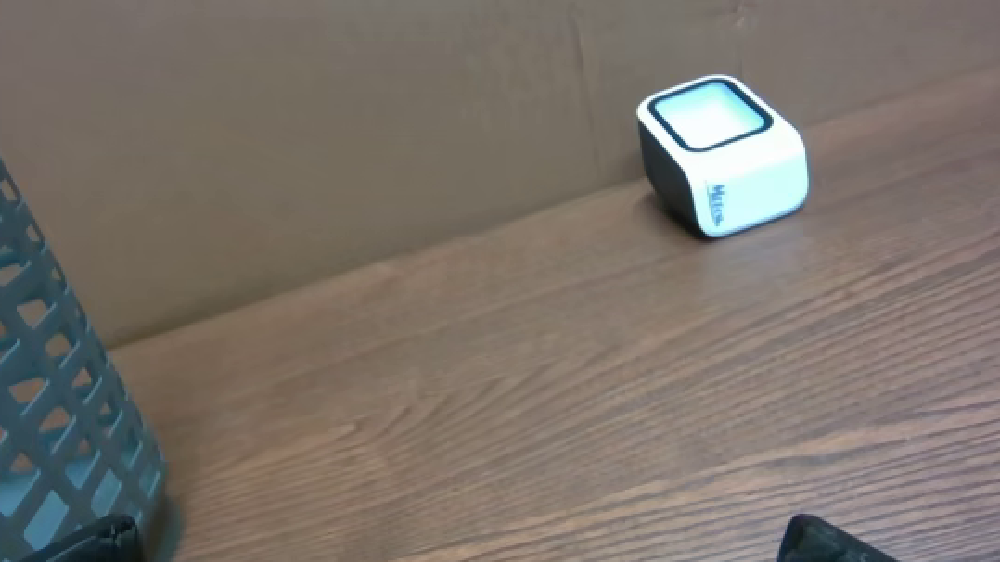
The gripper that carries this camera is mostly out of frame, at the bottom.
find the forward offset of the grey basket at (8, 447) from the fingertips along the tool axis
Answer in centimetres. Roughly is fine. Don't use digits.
Thirteen centimetres
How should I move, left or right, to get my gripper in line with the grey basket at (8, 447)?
Left
